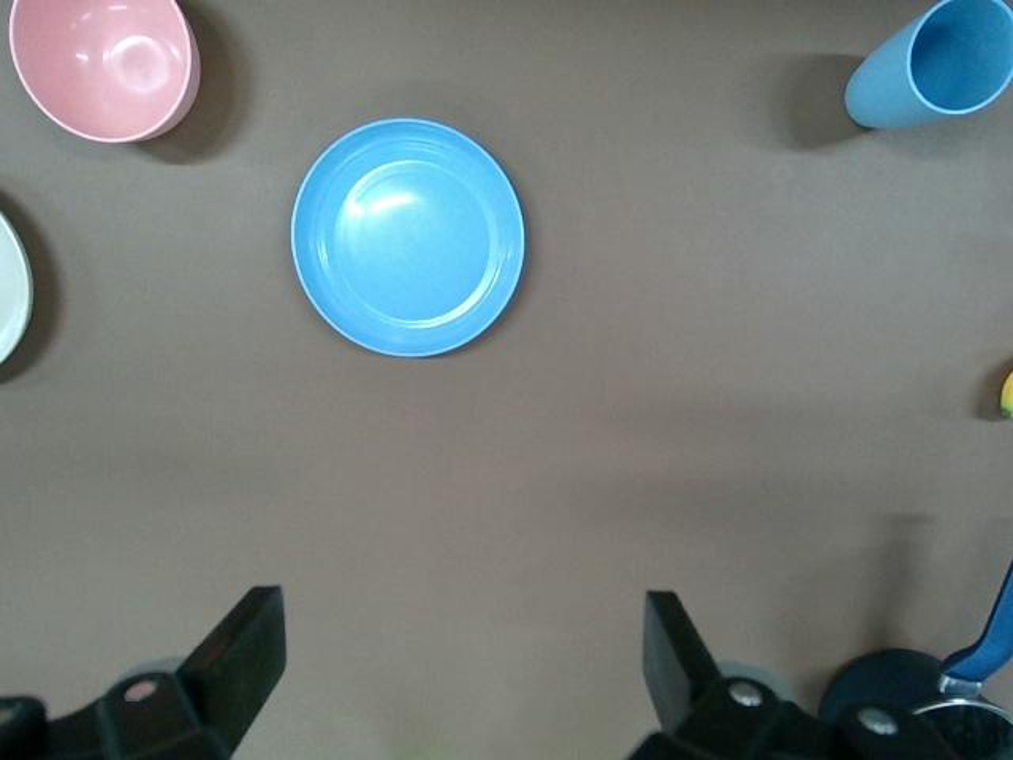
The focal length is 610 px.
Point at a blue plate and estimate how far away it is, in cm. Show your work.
Position in the image: (405, 220)
Endpoints: (407, 119), (407, 355)
Size in pixels = 355 - 119 = 236 px
Actual size ≈ 19.9 cm
Depth = focal length * actual size / size in pixels = 610 * 19.9 / 236 = 51.4 cm
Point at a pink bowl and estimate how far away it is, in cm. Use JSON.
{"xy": [111, 67], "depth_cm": 50.2}
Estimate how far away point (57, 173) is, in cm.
53.1
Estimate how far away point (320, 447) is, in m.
0.577
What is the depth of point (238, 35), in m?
0.511
